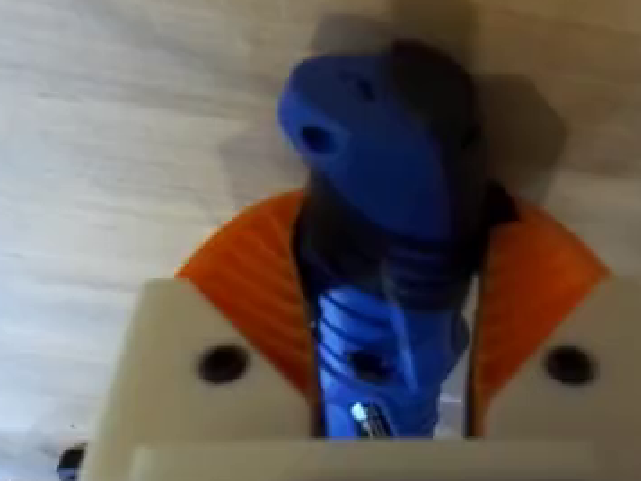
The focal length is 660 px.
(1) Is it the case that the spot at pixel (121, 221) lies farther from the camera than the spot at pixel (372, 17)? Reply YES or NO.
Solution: YES
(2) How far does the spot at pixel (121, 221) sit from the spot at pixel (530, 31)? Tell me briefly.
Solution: About 14.6 cm, straight-line.
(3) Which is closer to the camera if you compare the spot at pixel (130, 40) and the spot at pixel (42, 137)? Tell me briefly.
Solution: Should be the spot at pixel (130, 40).
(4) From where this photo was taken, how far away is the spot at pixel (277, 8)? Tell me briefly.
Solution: Close to 16.4 cm.
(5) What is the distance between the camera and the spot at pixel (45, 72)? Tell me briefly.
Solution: Roughly 18.8 cm.
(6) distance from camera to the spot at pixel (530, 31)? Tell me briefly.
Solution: Maybe 15.7 cm.
